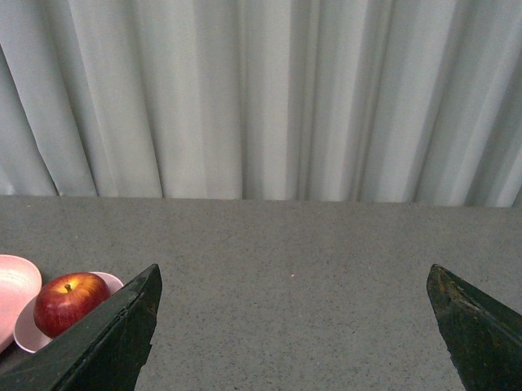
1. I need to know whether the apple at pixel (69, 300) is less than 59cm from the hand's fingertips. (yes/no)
Yes
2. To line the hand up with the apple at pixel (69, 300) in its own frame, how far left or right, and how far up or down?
21.9cm to the left / 20.4cm down
